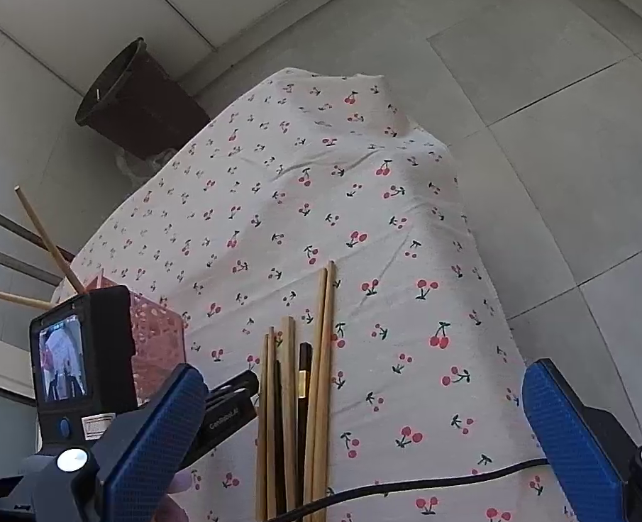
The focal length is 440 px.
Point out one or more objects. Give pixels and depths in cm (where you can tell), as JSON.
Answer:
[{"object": "dark bin", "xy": [139, 102], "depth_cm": 91.1}, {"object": "black cable", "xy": [372, 490]}]

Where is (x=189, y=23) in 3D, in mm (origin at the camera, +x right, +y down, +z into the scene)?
(-369, -633, 1021)

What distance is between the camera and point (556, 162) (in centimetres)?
53.2

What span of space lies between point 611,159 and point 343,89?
371 millimetres

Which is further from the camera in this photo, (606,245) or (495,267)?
(495,267)

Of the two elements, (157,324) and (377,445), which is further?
(157,324)

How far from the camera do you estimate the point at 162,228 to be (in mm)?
491

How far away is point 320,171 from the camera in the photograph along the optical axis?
38.2cm

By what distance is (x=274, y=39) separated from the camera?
1.123 metres

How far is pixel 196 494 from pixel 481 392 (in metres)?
0.245

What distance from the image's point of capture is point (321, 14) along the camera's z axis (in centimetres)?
105.9

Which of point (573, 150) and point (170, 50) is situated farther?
point (170, 50)

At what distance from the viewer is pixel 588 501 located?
0.066 m

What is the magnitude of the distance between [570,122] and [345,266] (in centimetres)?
45.3

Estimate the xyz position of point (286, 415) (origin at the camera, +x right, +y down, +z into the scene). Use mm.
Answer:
(-26, 110, 299)

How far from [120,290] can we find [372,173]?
0.221 metres

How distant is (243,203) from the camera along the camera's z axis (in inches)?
16.32

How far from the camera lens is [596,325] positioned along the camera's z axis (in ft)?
1.398
